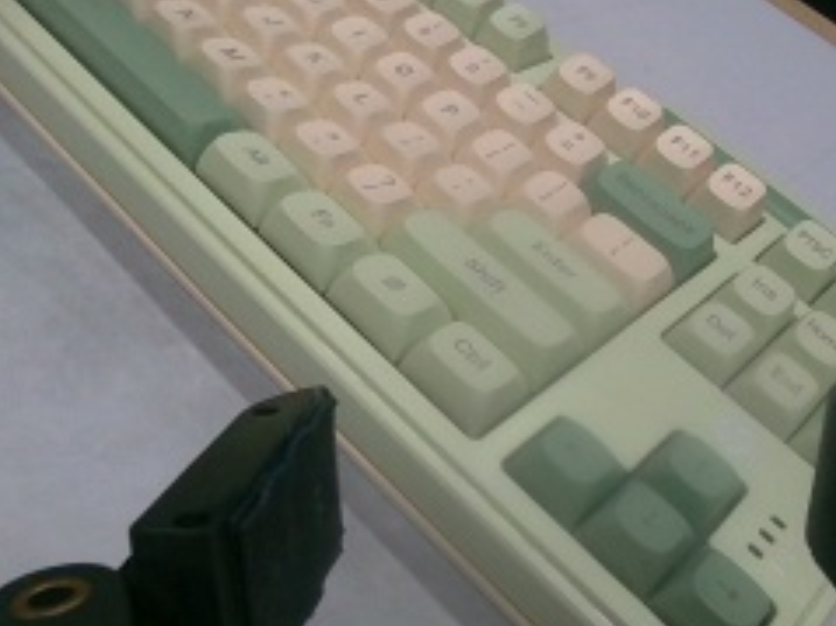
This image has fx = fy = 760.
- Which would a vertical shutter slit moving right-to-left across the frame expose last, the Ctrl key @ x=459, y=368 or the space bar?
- the space bar
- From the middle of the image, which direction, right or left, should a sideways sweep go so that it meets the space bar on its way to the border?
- left
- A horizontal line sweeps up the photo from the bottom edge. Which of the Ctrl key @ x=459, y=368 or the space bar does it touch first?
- the Ctrl key
